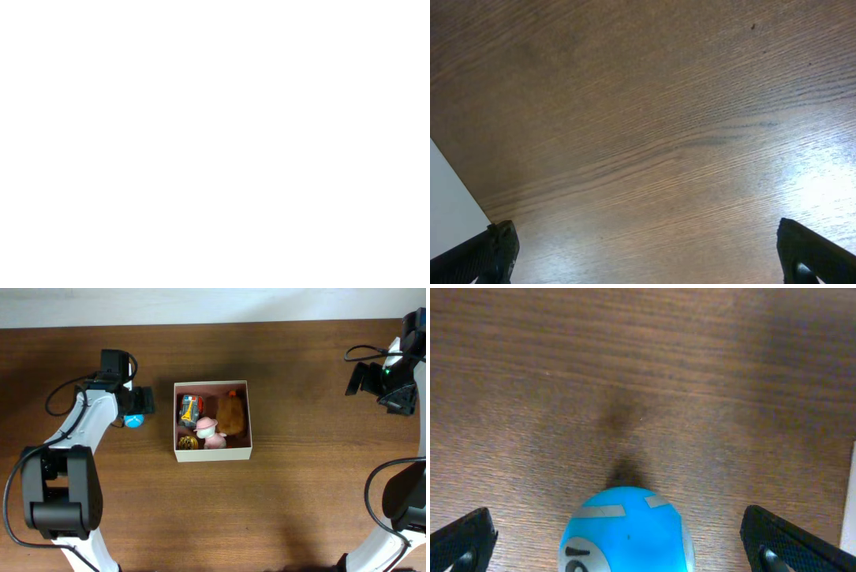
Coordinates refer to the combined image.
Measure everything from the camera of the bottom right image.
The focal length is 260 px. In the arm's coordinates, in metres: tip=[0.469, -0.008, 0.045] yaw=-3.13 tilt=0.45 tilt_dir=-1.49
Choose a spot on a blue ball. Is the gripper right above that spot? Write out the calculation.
Blue ball: at (628, 532)
Where the gripper would land: (619, 515)
Error right in the picture ≈ 0.003 m
Error up in the picture ≈ -0.006 m
Picture right, in the arm's axes = (cos(yaw), sin(yaw)) = (cos(-3.13), sin(-3.13)) = (-1.000, -0.012)
Picture up, in the arm's axes = (-sin(yaw), cos(yaw)) = (0.012, -1.000)
Move = error right × picture right + error up × picture up = 0.003 × (-1.000, -0.012) + (-0.006) × (0.012, -1.000) = (-0.003, 0.006) m
Target = tip + move = (0.469, -0.008) + (-0.003, 0.006) = (0.466, -0.002) m
Distance to move = √((-0.003)² + 0.006²) = 0.007 m
Lined up (within 0.02 m)? 0.007 < 0.02, so yes
